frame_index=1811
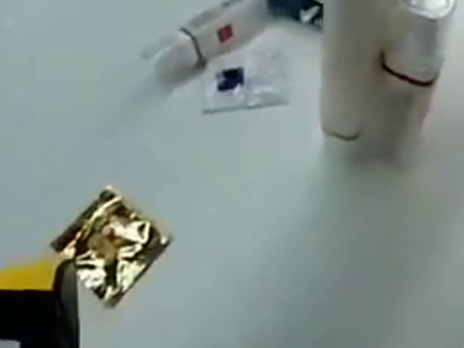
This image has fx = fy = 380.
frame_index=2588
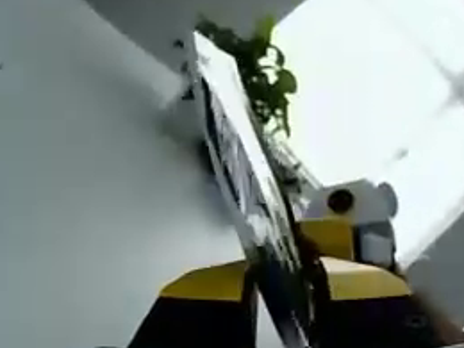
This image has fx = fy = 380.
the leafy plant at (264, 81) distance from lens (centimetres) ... 92.7
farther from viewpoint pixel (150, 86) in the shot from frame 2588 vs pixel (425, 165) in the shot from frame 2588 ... pixel (425, 165) in the shot from frame 2588
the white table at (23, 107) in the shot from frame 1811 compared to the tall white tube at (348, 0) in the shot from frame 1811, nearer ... tall white tube
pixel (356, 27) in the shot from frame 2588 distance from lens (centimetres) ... 227.2
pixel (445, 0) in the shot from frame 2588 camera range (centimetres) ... 213.8
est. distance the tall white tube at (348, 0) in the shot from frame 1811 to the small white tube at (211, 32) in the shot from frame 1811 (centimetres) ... 18.9
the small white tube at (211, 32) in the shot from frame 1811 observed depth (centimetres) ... 30.2
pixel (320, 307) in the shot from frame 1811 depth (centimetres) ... 20.0
